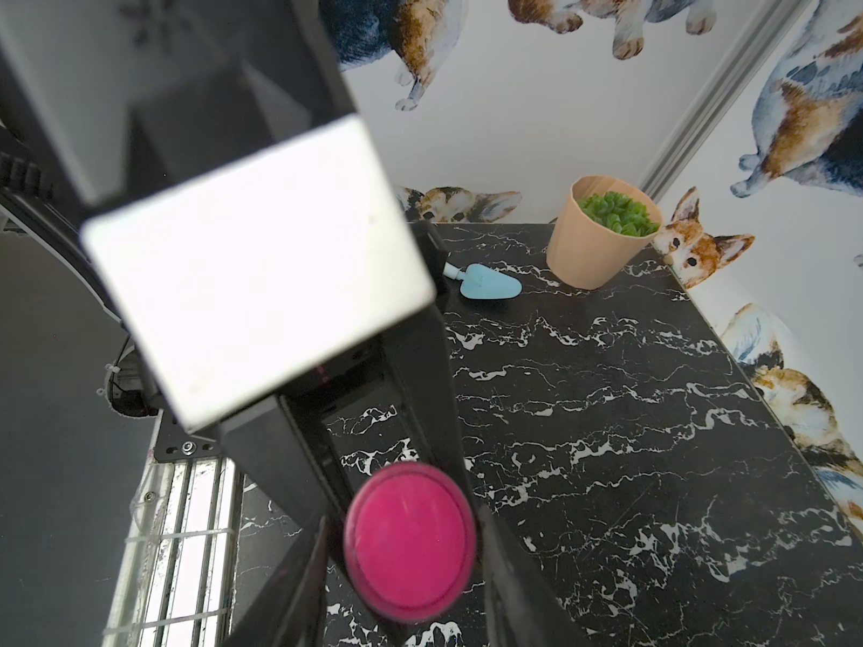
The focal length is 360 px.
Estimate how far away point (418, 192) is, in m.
0.642
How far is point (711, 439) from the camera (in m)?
0.471
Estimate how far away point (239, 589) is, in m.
0.323
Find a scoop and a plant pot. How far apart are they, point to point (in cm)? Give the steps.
Scoop: pixel (484, 284), depth ≈ 55.1 cm
Plant pot: pixel (589, 252), depth ≈ 52.0 cm
Difference across the image ≈ 14.9 cm
Depth difference = 55.1 − 52.0 = 3.1 cm
Straight-line distance = √(difference across the image² + depth difference²) = √(14.9² + 3.1²) = 15.2 cm
